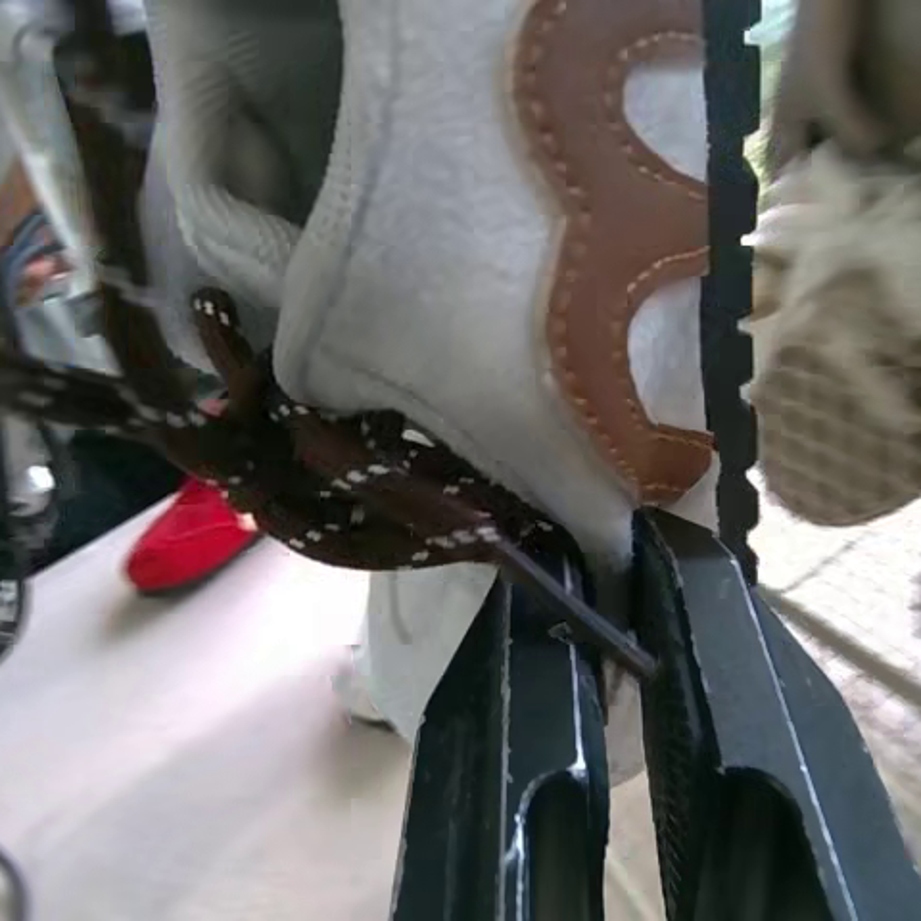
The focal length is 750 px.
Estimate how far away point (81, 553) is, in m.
0.587
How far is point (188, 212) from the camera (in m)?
0.076
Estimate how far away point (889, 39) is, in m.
0.154
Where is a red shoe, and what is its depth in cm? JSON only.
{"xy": [200, 536], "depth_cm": 49.6}
